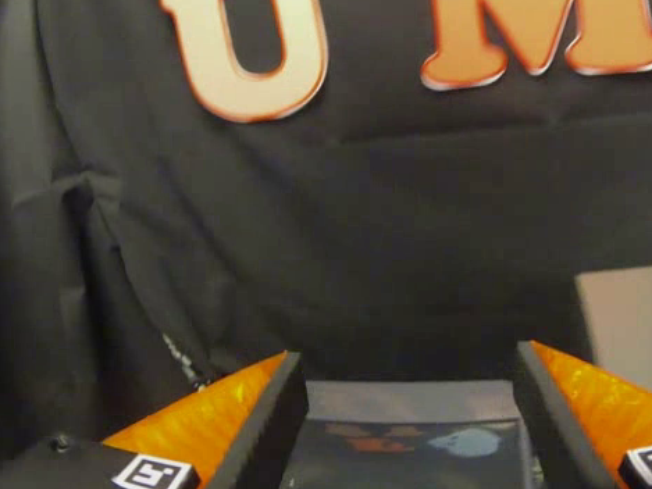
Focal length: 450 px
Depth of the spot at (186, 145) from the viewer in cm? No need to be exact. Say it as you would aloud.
Eighty centimetres
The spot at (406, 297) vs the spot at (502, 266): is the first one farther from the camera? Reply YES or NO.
YES
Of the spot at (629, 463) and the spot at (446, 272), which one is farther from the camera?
The spot at (446, 272)
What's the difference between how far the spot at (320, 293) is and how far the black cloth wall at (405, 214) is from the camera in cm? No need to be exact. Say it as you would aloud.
Seventeen centimetres
